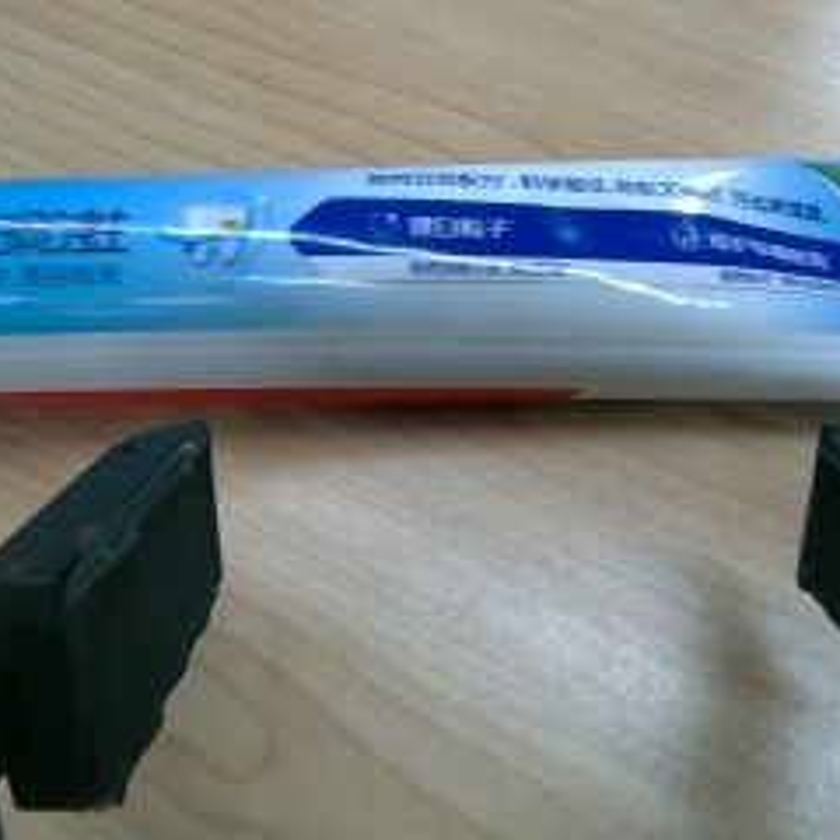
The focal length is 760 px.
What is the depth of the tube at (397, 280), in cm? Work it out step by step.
Physical size: about 3.7 cm
Opposite edges: (396, 400), (398, 169)
Size in the image = sqrt((398 - 396)^2 + (400 - 169)^2) = 231 px
Distance from the camera = focal length * physical size / size in the image = 760 * 3.7 / 231 = 12.2 cm
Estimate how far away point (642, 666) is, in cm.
11.4
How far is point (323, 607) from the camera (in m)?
0.12
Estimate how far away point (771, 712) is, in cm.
11.1
